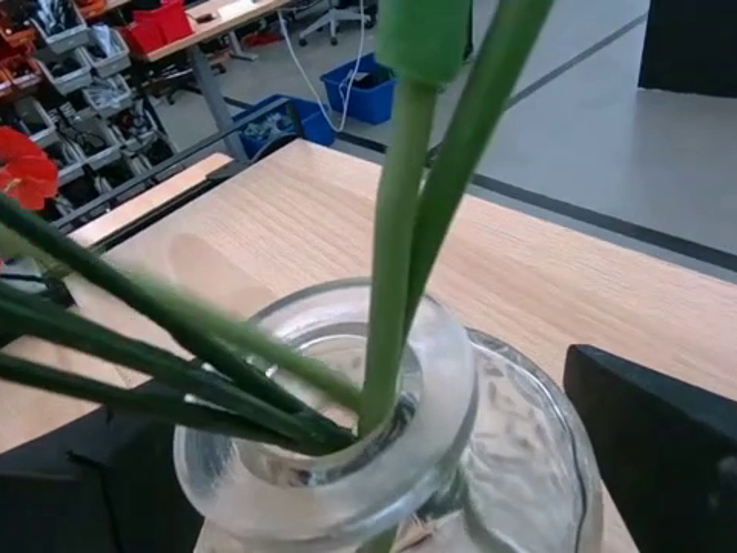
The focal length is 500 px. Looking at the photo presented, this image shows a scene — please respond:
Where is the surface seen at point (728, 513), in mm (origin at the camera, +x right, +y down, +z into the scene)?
(48, 32, 67)

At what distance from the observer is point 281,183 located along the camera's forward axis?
59.4 centimetres

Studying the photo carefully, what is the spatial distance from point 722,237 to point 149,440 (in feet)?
6.054

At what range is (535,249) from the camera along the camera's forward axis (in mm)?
418

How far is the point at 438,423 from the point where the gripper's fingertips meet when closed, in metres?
0.027

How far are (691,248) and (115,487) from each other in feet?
5.823

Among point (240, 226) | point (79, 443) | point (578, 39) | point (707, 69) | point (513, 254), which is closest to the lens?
point (79, 443)

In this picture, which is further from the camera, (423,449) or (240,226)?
(240,226)

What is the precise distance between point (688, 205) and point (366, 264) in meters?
1.621

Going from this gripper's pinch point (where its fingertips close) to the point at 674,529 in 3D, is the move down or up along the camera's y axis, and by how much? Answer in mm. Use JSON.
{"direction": "down", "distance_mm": 20}

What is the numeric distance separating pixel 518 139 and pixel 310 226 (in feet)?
6.118

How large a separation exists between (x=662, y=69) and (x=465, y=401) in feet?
8.759

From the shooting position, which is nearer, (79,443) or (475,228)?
(79,443)

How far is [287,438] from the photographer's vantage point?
7.8 cm

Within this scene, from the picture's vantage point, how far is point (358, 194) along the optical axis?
0.542 m

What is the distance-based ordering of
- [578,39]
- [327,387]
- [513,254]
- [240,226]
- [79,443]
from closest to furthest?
[79,443], [327,387], [513,254], [240,226], [578,39]

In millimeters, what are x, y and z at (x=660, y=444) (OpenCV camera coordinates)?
(46, 27, 79)

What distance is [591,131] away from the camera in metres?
2.080

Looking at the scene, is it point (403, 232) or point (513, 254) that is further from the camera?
point (513, 254)

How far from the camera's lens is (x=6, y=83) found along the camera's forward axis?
5.702ft

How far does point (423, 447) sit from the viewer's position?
0.081 meters

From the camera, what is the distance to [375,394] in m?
0.081

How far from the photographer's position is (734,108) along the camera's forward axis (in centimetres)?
198.9

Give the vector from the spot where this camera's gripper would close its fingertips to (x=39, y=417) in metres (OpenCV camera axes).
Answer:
(-0.279, 0.096, 0.288)

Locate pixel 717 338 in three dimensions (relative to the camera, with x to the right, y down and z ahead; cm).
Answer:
(22.5, 4.0, 32.5)

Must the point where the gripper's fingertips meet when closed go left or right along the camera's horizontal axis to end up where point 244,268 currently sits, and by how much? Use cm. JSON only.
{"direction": "left", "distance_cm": 12.9}

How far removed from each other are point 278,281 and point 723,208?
1.701 meters
